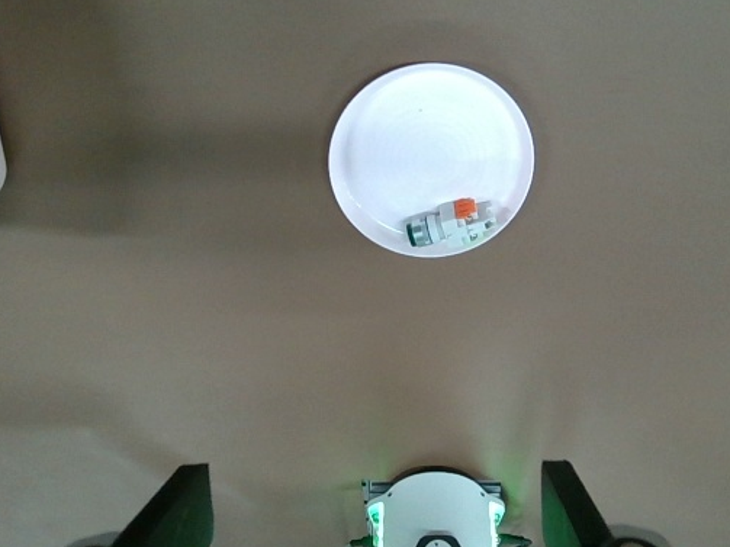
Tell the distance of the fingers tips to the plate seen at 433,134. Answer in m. 0.387
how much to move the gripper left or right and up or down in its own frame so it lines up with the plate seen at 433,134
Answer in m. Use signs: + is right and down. 0.032, -0.139
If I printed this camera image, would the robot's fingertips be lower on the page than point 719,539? no
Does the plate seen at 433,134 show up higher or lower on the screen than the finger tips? higher
